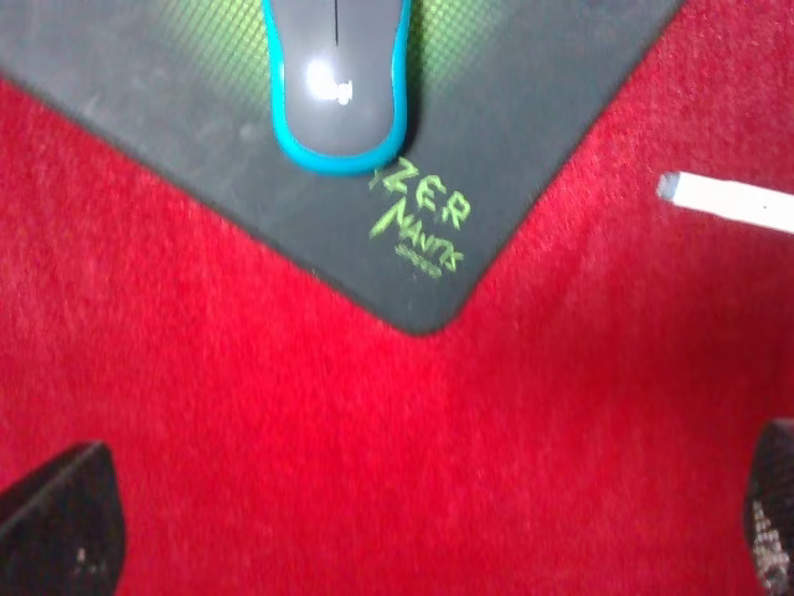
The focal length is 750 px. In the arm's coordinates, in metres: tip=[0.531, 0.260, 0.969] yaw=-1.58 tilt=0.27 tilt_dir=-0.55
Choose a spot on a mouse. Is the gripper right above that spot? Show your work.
Mouse: at (338, 50)
Going straight down, the gripper lands at: (341, 284)
Gap right in the picture ≈ -0.001 m
Gap up in the picture ≈ 0.095 m
Picture right, in the arm's axes = (cos(yaw), sin(yaw)) = (cos(-1.58), sin(-1.58)) = (-0.009, -1.000)
Picture up, in the arm's axes = (-sin(yaw), cos(yaw)) = (1.000, -0.009)
Move = gap right · picture right + gap up · picture up = -0.001 · (-0.009, -1.000) + 0.095 · (1.000, -0.009) = (0.095, 0.000) m
Target = tip + move = (0.531, 0.260) + (0.095, 0.000) = (0.626, 0.260) m
Distance to move = √(0.095² + 0.000²) = 0.095 m
Lined up (within 0.02 m)? 0.095 ≥ 0.02, so no
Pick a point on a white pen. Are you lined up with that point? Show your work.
White pen: at (737, 201)
Going straight down, the gripper lands at: (341, 284)
Gap right in the picture ≈ 0.177 m
Gap up in the picture ≈ 0.035 m
Picture right, in the arm's axes = (cos(yaw), sin(yaw)) = (cos(-1.58), sin(-1.58)) = (-0.009, -1.000)
Picture up, in the arm's axes = (-sin(yaw), cos(yaw)) = (1.000, -0.009)
Move = gap right · picture right + gap up · picture up = 0.177 · (-0.009, -1.000) + 0.035 · (1.000, -0.009) = (0.033, -0.177) m
Target = tip + move = (0.531, 0.260) + (0.033, -0.177) = (0.564, 0.083) m
Distance to move = √(0.033² + (-0.177)²) = 0.180 m
Lined up (within 0.02 m)? 0.180 ≥ 0.02, so no
